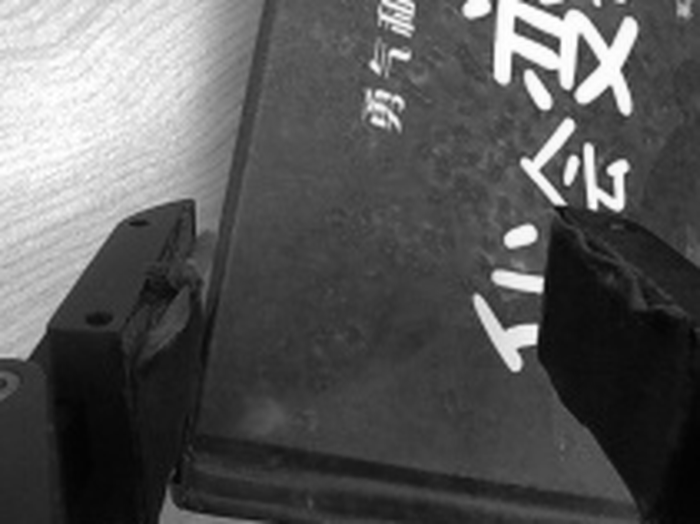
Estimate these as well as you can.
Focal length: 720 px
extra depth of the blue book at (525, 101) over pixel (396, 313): 2.8 centimetres
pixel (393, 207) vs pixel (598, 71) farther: Pixel (598, 71)
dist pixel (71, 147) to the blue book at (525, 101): 8.3 centimetres
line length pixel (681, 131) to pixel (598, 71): 2.3 centimetres
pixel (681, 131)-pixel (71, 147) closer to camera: Pixel (71, 147)
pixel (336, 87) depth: 11.5 centimetres
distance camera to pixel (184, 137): 13.5 centimetres
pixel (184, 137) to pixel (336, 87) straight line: 3.6 centimetres
